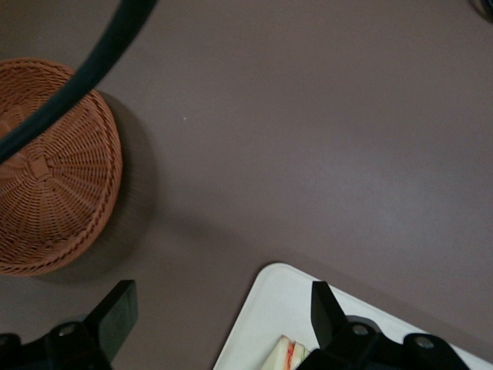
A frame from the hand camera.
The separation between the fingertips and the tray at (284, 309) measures 271 millimetres.
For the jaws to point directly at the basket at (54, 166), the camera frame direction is up.
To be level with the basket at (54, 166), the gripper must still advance 280 millimetres.
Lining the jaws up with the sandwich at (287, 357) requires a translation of 66 millimetres to the right and 210 millimetres down.
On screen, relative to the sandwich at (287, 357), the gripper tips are higher.
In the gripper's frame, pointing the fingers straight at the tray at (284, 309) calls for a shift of 62 millimetres to the right and 149 millimetres down.
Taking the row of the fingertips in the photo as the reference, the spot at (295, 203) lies above it.
